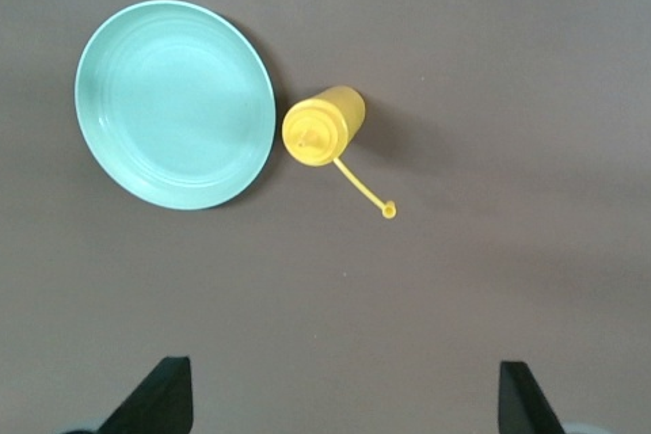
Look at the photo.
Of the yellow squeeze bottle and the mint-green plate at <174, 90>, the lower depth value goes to the yellow squeeze bottle.
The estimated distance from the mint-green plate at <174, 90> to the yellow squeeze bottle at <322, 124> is 8.9 inches.
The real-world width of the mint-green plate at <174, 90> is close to 7.8 inches.
